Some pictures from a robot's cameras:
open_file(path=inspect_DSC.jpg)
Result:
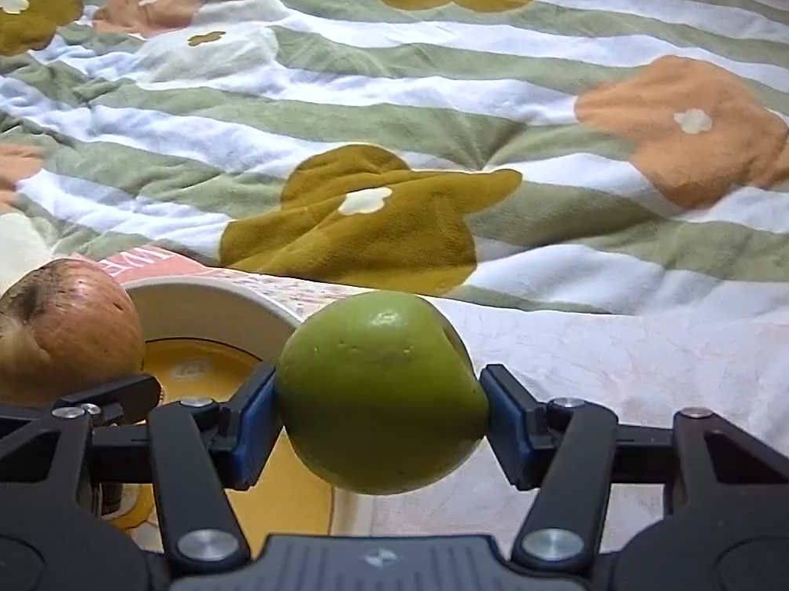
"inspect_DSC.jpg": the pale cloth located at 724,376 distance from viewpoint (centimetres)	23.9
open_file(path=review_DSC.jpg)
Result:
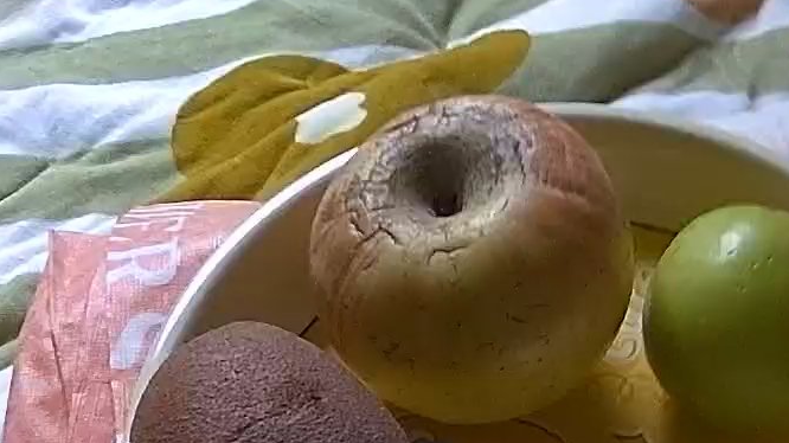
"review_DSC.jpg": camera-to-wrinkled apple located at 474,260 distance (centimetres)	16.5
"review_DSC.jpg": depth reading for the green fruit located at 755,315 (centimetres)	16.3
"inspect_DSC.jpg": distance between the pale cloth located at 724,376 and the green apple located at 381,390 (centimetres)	21.1
